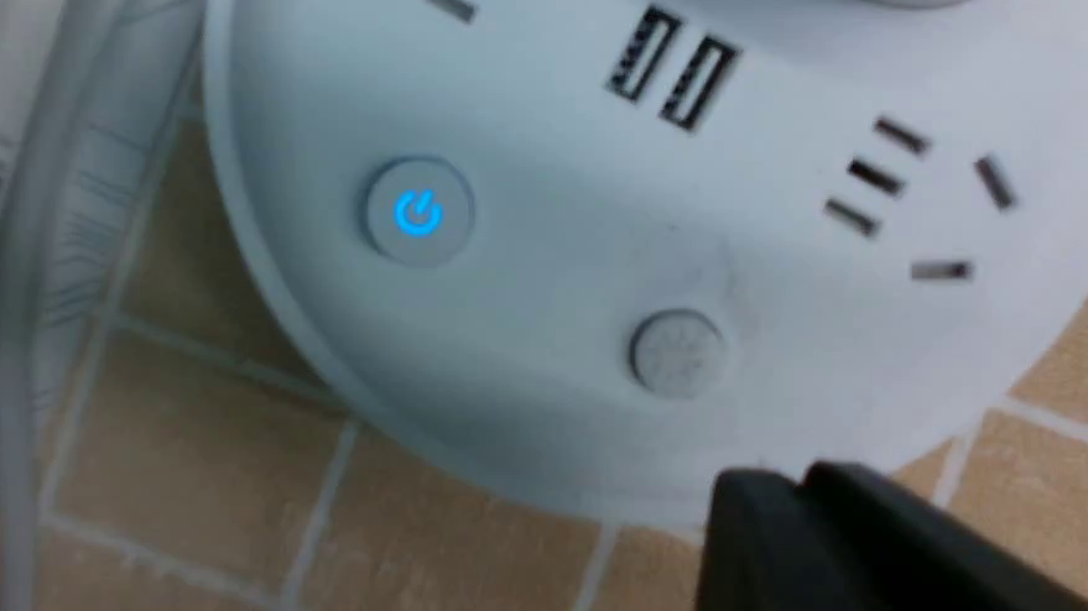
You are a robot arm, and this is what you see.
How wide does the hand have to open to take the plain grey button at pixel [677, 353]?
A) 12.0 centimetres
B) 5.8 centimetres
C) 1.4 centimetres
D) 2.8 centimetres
C) 1.4 centimetres
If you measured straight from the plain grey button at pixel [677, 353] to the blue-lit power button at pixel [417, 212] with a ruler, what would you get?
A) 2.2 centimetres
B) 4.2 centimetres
B) 4.2 centimetres
